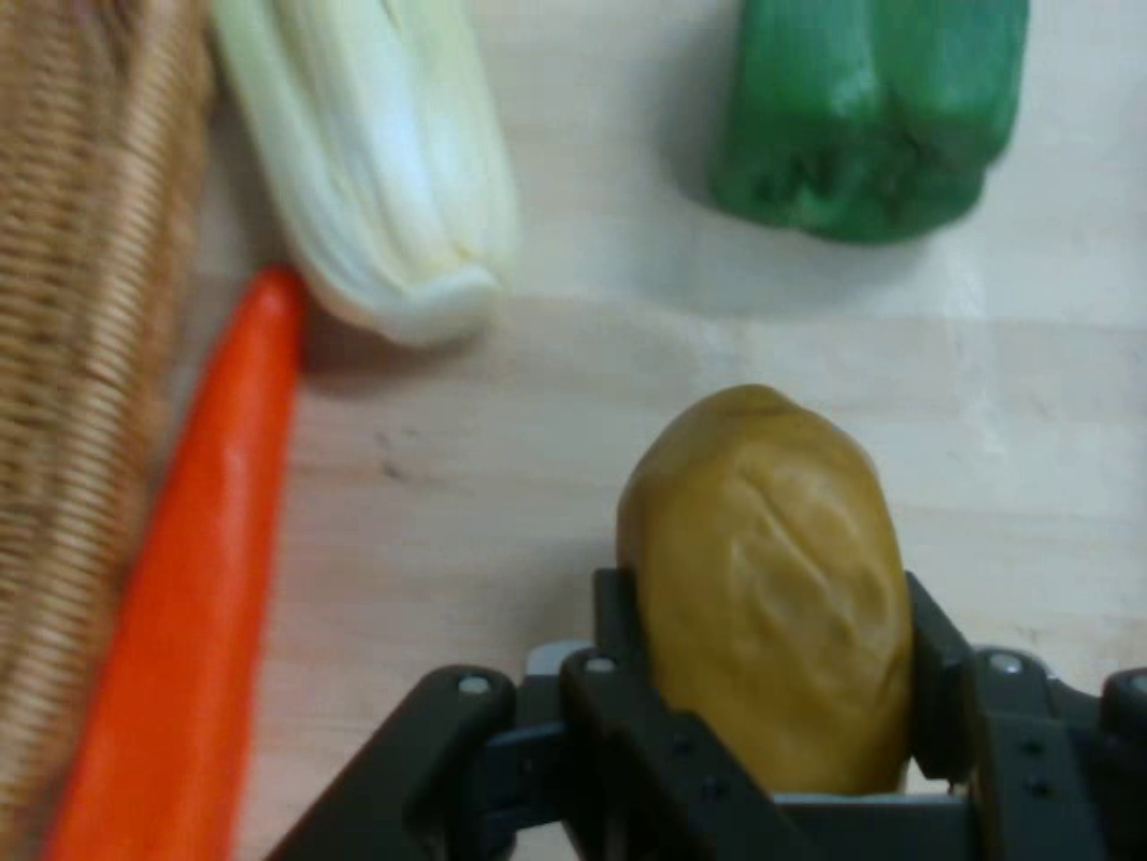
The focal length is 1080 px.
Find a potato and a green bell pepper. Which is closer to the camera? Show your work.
Potato: at (769, 576), depth ≈ 15.2 cm
Green bell pepper: at (870, 108), depth ≈ 23.0 cm
Depths: 15.2 < 23.0
Closer to the camera: potato
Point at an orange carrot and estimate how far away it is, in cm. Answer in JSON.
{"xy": [178, 608], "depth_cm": 23.7}
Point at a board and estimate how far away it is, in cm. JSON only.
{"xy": [538, 465], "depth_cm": 26.9}
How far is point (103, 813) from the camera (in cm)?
22.6
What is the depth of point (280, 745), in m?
0.259
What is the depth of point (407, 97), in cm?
25.1
